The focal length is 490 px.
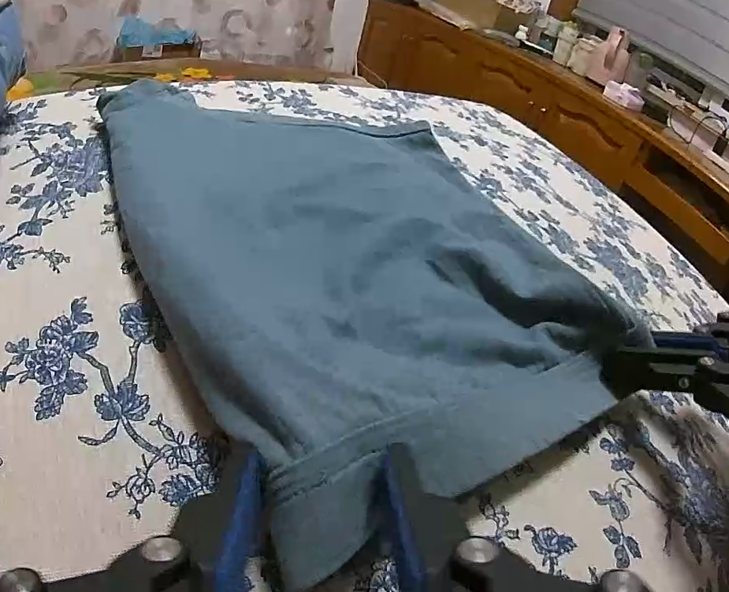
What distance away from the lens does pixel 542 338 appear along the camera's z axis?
20.7 cm

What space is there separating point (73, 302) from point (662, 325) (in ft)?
1.094

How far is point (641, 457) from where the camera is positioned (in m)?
0.189

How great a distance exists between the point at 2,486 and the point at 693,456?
0.964 ft

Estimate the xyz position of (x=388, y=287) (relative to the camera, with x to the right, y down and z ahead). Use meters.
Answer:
(0.010, -0.004, 0.208)

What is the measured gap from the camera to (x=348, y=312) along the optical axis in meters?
0.190

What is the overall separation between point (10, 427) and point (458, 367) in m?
0.163

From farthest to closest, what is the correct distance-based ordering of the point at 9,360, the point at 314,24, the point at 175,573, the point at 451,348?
the point at 314,24, the point at 451,348, the point at 9,360, the point at 175,573

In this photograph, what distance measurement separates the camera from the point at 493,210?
289 mm

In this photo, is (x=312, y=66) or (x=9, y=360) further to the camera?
(x=312, y=66)

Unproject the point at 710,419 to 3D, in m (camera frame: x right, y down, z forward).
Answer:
(0.203, 0.064, 0.226)

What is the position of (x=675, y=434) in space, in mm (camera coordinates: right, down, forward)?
(162, 66, 207)

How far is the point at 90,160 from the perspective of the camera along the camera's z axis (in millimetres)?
253

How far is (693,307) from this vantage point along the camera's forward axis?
12.60 inches

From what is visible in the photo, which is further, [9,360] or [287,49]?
[287,49]

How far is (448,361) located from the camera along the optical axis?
18.6 cm

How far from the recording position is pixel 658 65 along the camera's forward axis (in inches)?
58.78

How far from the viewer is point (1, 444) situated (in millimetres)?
118

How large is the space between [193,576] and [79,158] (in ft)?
0.883

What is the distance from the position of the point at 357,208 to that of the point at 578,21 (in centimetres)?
209.6

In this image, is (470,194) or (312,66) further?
(312,66)

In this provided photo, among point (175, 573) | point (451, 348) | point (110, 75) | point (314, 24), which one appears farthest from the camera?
point (314, 24)

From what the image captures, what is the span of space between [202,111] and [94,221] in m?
0.134
